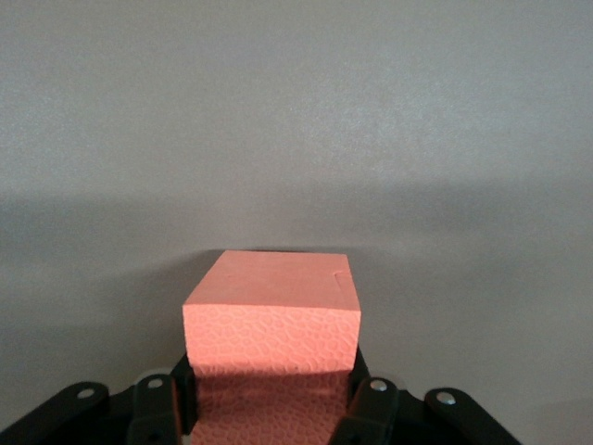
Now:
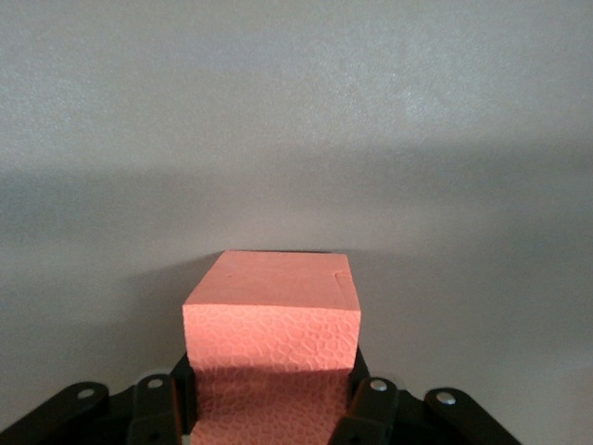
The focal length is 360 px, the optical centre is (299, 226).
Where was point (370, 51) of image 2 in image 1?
[347, 132]
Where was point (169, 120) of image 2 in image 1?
[176, 187]
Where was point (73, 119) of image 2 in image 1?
[93, 185]
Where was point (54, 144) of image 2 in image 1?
[75, 206]
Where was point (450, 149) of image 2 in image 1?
[416, 213]
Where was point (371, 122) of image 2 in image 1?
[348, 190]
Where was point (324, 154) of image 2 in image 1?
[308, 216]
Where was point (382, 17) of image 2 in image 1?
[357, 105]
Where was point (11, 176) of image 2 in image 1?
[35, 234]
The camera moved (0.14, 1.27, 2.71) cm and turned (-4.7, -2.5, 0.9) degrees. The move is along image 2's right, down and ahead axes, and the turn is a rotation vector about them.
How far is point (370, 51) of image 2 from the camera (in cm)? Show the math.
Same point in image 1: (347, 132)
Lens distortion: small
With the camera's turn undone = (347, 132) rotated by (4.7, 2.5, -0.9) degrees = (363, 98)
Disparity in y = 98 − 51 = 47 px
Pixels from centre = 98 − 226 = -128 px
Depth = (focal length × move down − pixels from centre × move ahead) ÷ disparity = (360 × 1.27 − (-128) × 2.71) ÷ 47 = (457.2 − (-346.88)) ÷ 47 = 804.08 ÷ 47 = 17.1 cm
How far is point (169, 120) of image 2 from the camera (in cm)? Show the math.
Same point in image 1: (176, 187)
Lens distortion: small
With the camera's turn undone = (176, 187) rotated by (4.7, 2.5, -0.9) degrees = (191, 159)
Disparity in y = 159 − 120 = 39 px
Pixels from centre = 159 − 226 = -67 px
Depth = (focal length × move down − pixels from centre × move ahead) ÷ disparity = (360 × 1.27 − (-67) × 2.71) ÷ 39 = (457.2 − (-181.57)) ÷ 39 = 638.77 ÷ 39 = 16.4 cm
